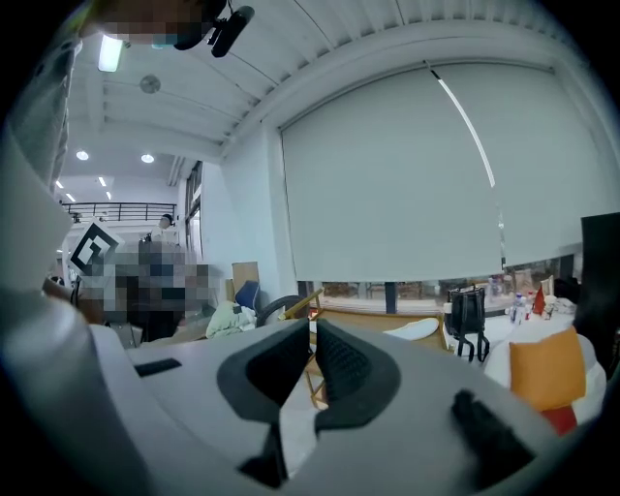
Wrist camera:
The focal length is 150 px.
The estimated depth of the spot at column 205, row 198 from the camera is 101 in.
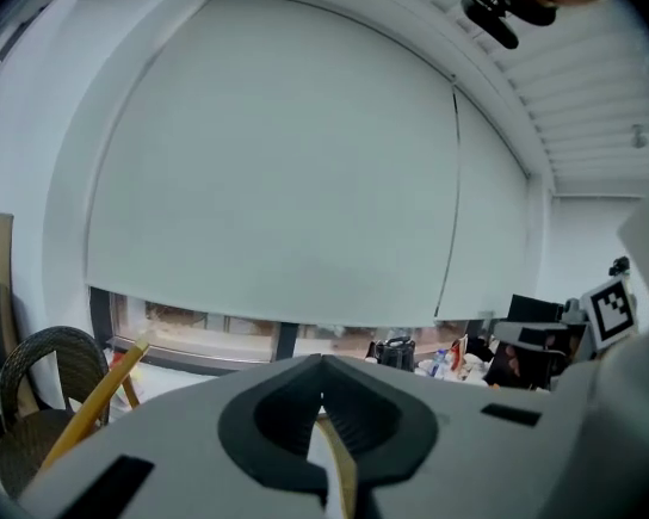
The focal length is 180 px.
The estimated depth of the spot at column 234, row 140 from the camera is 22 in.
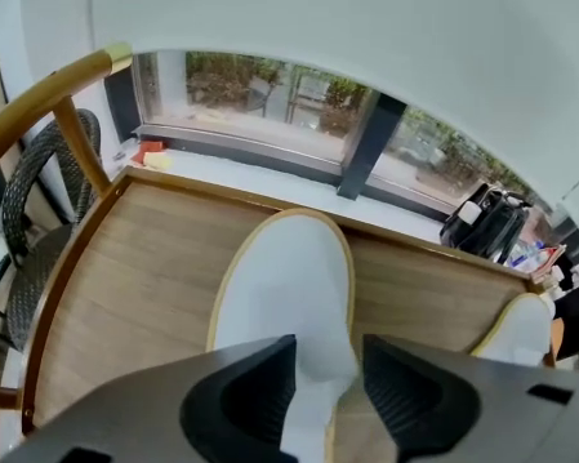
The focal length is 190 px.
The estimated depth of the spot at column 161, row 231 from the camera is 7 in.
